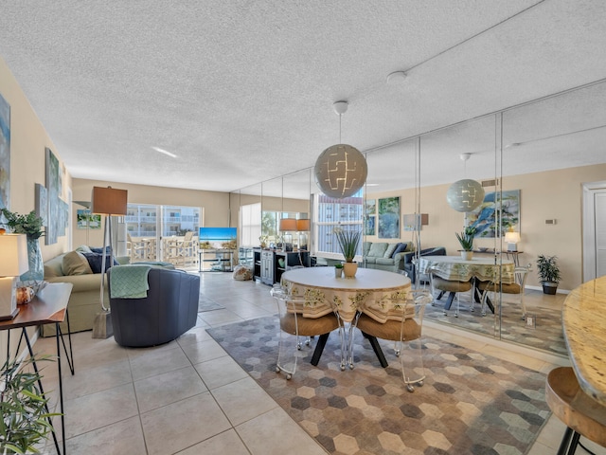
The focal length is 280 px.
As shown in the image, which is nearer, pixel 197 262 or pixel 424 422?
pixel 424 422

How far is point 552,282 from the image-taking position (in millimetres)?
4852

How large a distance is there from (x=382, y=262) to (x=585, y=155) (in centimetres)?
376

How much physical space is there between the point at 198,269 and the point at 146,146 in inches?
197

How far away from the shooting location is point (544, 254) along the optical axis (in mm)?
5078

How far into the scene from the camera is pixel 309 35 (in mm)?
1806

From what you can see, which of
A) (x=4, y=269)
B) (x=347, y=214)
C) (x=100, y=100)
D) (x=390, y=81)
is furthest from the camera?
(x=347, y=214)

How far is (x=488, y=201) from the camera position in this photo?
4.05m

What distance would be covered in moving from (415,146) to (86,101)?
4010mm

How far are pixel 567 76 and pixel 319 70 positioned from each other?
6.71 ft

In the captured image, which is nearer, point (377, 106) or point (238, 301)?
point (377, 106)

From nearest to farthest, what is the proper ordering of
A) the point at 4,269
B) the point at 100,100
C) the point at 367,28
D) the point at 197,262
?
the point at 4,269 → the point at 367,28 → the point at 100,100 → the point at 197,262

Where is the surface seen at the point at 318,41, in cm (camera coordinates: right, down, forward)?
(10, -124, 186)

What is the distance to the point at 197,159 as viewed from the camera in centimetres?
495

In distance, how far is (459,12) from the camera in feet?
5.29

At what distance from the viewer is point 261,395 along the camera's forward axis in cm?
207

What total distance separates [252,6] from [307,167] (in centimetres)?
406

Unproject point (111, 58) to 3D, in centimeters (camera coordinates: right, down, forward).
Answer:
(-142, -125, 206)

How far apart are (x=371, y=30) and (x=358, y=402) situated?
2509mm

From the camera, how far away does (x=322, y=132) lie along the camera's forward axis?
11.7ft

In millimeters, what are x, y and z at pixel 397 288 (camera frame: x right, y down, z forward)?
(780, 506, 2305)

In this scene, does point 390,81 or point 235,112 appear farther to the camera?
point 235,112

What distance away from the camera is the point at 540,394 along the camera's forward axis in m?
2.09
